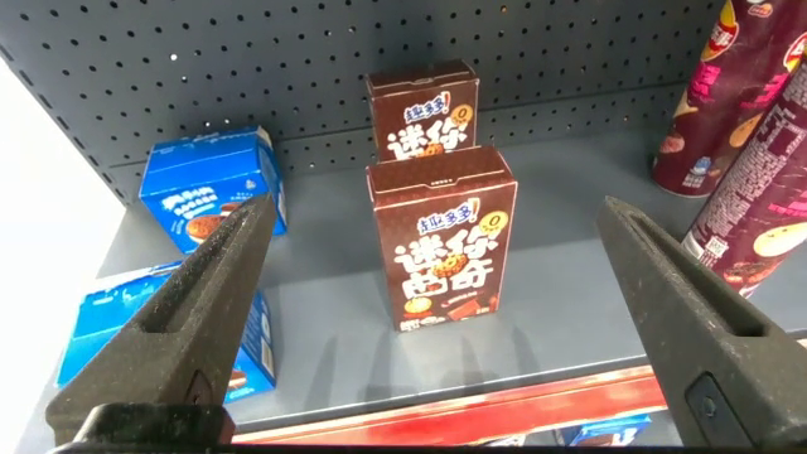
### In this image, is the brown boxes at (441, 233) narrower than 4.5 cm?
no

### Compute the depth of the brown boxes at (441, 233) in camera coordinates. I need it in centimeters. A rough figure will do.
29 cm

